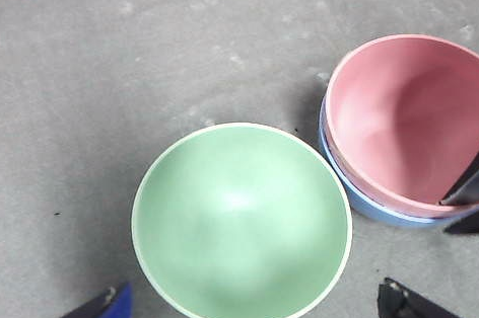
Compared with the jaws, the blue bowl located at (370,207) is off to the right.
Compared with the jaws, the green bowl located at (240,228) is off to the left.
Ignoring sideways offset, the green bowl located at (240,228) is ahead of the fingertips along the gripper's pointing direction by 24.7 cm.
Looking down the gripper's axis, the fingertips are behind the blue bowl located at (370,207) by 20.6 cm.
